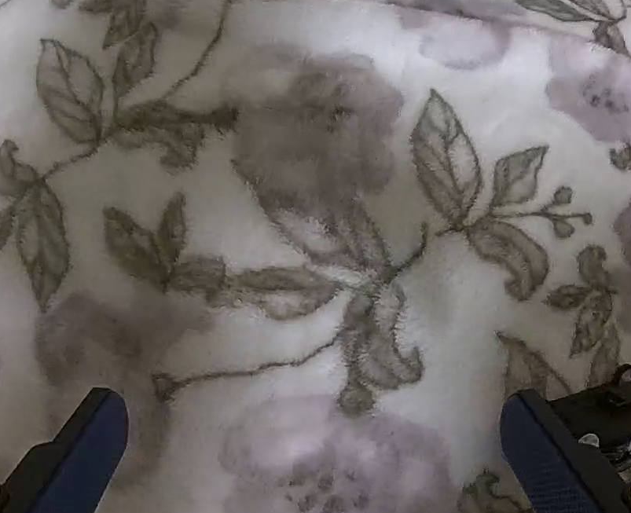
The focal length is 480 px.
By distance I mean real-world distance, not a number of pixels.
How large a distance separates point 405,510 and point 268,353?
7.0 cm

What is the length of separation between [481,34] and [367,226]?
89 millimetres

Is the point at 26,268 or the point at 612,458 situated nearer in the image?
the point at 612,458

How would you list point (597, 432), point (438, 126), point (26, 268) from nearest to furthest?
point (597, 432)
point (26, 268)
point (438, 126)

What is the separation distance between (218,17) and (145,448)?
0.15m

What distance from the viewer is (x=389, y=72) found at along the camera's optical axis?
0.17 meters

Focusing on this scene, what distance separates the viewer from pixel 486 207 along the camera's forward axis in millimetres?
164

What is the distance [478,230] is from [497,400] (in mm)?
59

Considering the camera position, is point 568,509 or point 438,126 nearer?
point 568,509

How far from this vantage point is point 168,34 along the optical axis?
0.17 metres

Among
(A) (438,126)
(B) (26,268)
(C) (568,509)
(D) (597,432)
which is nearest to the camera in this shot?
(C) (568,509)

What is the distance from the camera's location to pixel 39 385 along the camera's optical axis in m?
0.14

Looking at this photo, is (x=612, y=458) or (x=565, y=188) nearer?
(x=612, y=458)

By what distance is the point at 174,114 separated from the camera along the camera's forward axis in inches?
6.31

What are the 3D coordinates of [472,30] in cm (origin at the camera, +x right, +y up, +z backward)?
(6.0, 8.7, -16.3)

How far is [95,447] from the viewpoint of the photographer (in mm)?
93

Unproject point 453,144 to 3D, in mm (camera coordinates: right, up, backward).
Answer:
(50, 41, -167)

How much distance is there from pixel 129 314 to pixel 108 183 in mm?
46

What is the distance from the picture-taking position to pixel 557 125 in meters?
0.17

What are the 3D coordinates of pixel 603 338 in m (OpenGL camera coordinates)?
(0.110, -0.031, -0.158)

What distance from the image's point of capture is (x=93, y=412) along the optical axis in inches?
3.80

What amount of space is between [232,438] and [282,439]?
0.02 metres

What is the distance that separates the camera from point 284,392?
0.15 metres
